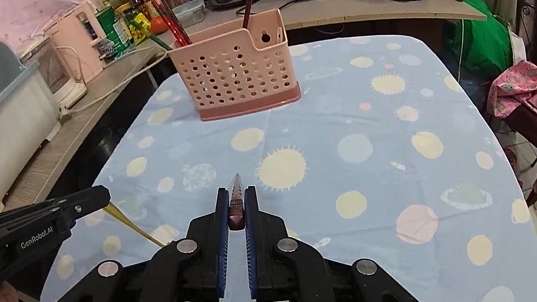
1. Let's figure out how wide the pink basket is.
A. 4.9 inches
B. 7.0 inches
B
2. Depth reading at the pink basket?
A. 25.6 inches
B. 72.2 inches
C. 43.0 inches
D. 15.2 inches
D
